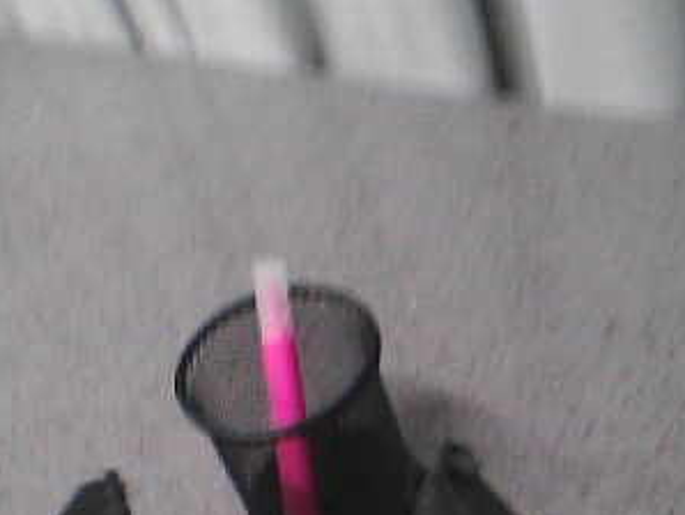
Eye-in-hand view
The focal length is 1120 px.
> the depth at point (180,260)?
694 millimeters
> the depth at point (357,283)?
634 millimeters
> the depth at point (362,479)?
469 millimeters
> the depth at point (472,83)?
758 millimeters
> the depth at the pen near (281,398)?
472 millimeters
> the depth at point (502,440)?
524 millimeters
